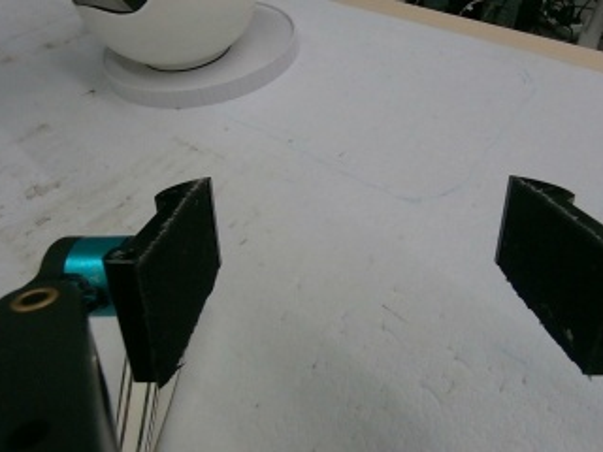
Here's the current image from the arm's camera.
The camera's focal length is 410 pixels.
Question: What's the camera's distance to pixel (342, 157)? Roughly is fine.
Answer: around 0.26 m

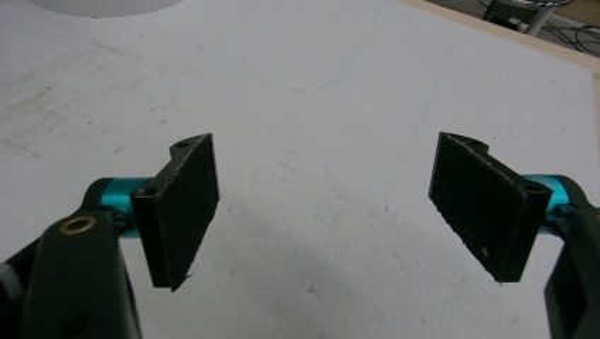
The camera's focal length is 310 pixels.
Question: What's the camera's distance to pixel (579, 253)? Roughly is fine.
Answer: around 0.07 m

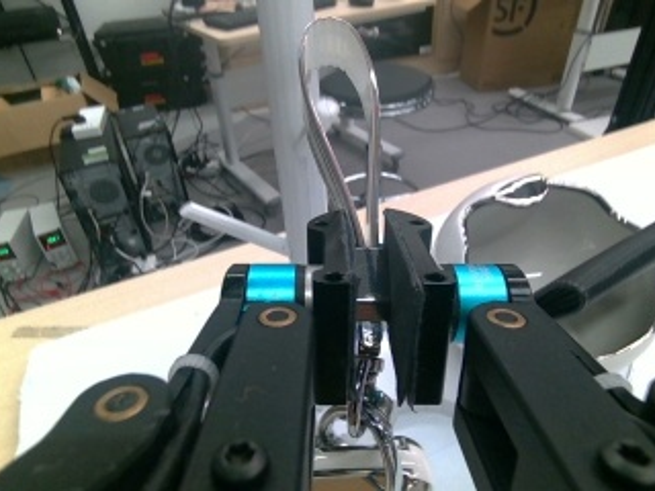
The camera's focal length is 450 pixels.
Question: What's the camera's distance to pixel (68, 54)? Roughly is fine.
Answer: around 2.43 m

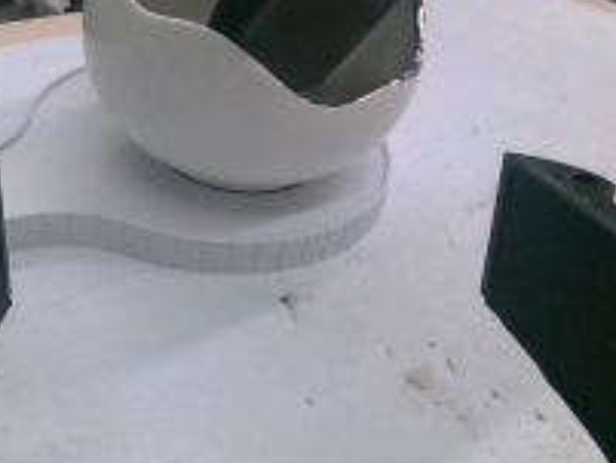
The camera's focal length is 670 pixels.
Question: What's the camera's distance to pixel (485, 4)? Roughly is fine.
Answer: around 0.58 m

